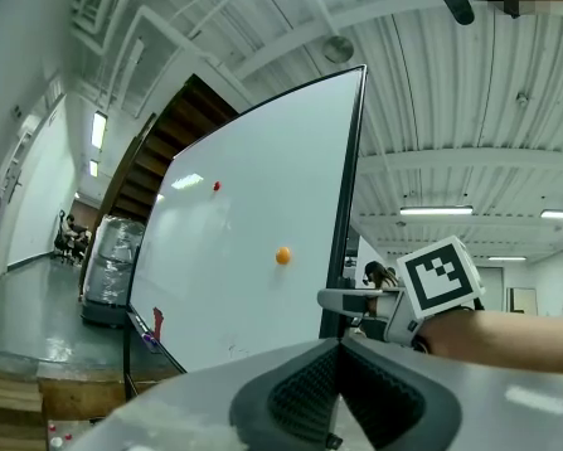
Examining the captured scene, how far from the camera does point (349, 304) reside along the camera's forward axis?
0.195m

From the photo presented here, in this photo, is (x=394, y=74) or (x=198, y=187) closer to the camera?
(x=198, y=187)

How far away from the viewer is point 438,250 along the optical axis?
124 millimetres

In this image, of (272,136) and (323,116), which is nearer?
(323,116)

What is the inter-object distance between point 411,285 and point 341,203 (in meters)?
0.192

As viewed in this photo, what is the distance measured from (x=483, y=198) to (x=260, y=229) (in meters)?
3.573

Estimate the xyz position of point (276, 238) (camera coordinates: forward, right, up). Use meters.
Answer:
(0.365, -0.010, -0.025)

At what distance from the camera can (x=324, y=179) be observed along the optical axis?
344mm

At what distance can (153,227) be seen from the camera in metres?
0.922

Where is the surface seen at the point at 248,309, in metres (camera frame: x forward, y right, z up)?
(0.350, -0.067, -0.158)

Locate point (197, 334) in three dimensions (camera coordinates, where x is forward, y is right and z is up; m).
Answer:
(0.432, -0.220, -0.262)

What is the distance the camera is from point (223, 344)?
0.363 metres

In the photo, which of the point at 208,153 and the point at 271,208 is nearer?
the point at 271,208

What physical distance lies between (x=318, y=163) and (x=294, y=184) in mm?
65

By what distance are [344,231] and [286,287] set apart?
13.5 centimetres

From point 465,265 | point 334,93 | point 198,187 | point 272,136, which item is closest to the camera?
point 465,265

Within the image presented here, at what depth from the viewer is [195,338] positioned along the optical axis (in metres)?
0.430

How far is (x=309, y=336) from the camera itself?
10.06 inches

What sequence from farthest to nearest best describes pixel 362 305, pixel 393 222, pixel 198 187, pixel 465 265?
pixel 393 222 > pixel 198 187 > pixel 362 305 > pixel 465 265

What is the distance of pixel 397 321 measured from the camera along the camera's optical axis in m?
0.143

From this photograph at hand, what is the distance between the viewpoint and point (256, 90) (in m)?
1.757

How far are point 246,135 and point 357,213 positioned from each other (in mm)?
3487

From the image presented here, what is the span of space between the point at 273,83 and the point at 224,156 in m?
1.548
